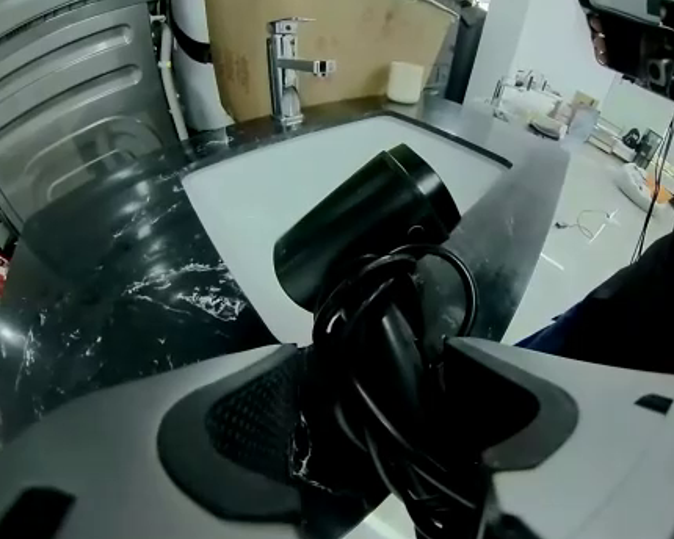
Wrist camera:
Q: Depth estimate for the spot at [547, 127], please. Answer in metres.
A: About 0.616 metres from the camera.
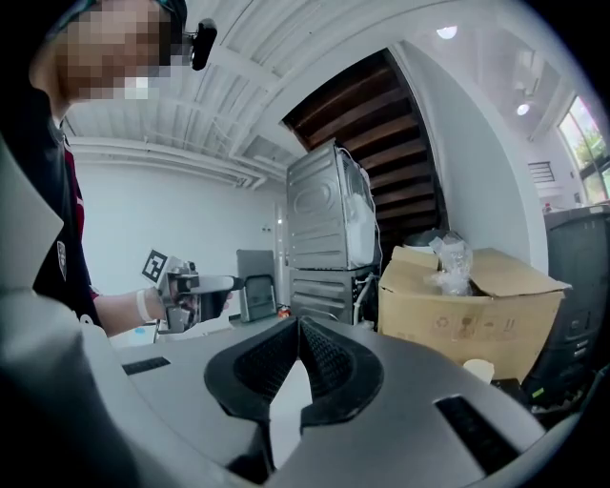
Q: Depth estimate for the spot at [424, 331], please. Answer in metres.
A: About 0.281 metres from the camera.
